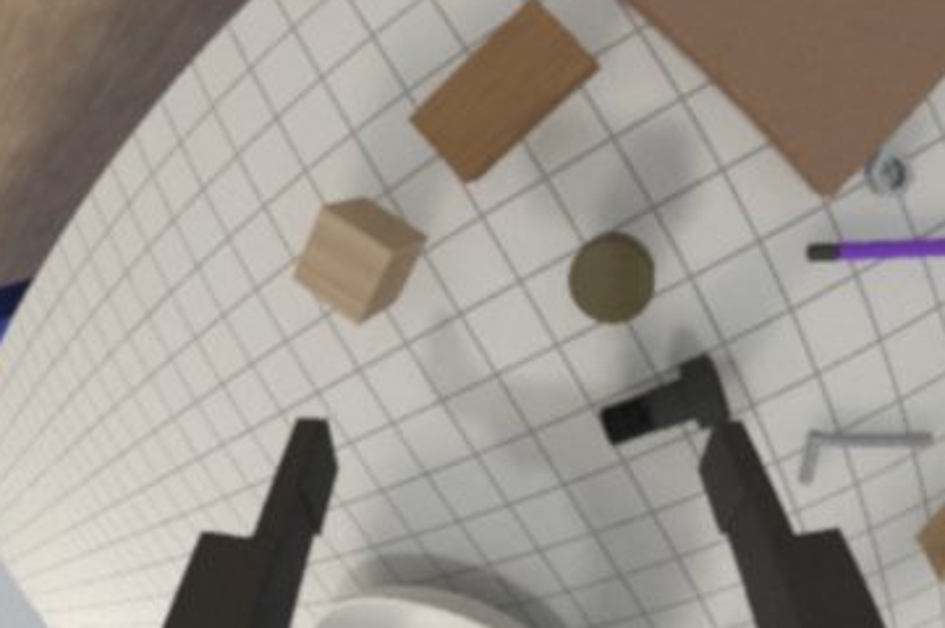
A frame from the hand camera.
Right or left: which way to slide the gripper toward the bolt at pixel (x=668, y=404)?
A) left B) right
B

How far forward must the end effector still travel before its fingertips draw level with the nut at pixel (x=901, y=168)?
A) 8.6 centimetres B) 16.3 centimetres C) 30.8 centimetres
A

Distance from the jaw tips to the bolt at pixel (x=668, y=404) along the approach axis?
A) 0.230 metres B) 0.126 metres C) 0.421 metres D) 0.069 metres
D

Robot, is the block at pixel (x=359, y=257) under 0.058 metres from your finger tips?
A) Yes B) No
B

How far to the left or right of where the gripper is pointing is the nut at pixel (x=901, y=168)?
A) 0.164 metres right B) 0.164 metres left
A

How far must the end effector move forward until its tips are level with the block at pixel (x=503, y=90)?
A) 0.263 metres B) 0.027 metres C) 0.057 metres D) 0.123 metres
D

